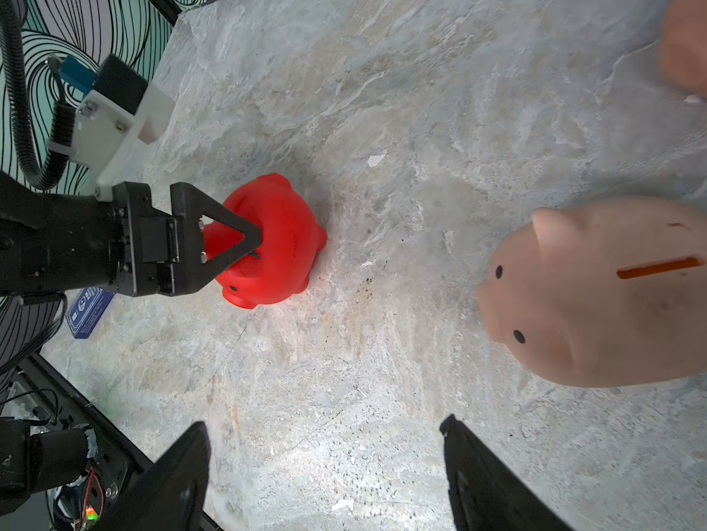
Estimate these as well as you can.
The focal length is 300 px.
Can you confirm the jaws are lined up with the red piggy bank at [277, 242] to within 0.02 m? No.
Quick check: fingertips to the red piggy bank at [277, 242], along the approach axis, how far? 7.5 in.
